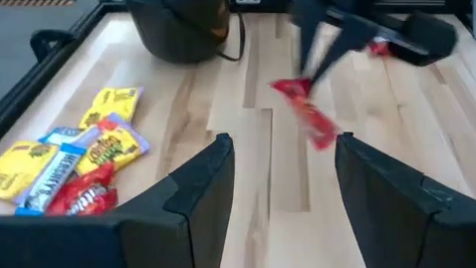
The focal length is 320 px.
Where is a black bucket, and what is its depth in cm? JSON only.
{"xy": [188, 17], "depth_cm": 46.2}
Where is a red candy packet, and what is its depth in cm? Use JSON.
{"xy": [87, 196], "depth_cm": 33.9}
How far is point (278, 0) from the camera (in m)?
0.645
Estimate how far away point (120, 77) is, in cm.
51.7
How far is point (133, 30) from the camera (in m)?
0.626
